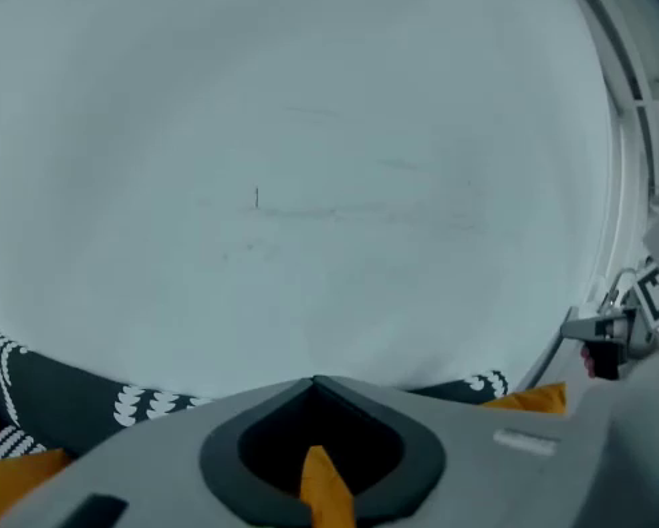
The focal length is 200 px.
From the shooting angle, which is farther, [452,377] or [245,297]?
[452,377]

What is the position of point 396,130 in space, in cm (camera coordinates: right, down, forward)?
(7.7, -15.0, 20.6)

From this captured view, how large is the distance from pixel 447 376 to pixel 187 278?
47.4cm

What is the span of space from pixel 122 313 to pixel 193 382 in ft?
0.488

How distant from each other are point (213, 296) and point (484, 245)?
1.264 ft

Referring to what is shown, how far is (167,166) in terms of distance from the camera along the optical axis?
0.165m

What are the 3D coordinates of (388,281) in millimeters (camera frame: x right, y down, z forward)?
(75, 21, 256)

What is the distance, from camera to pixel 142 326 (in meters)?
0.200

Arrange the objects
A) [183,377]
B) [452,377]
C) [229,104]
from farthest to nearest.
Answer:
1. [452,377]
2. [183,377]
3. [229,104]

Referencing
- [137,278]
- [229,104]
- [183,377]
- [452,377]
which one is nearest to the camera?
[229,104]

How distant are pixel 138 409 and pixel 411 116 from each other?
0.543m

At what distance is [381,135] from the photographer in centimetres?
20.5

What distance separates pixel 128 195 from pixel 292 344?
0.273 metres

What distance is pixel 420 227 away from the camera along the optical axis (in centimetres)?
24.6

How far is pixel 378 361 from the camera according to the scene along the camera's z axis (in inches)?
11.49

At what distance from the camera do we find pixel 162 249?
0.186 metres

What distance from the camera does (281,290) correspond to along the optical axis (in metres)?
0.230

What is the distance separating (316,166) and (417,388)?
0.403 m

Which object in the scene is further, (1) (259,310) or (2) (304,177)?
(1) (259,310)

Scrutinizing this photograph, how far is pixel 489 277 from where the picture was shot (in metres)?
0.296

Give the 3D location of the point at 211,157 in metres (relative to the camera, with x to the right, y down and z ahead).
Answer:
(-0.116, -0.112, 0.175)

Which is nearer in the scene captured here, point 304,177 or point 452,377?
point 304,177

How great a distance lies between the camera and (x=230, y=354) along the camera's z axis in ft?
0.780
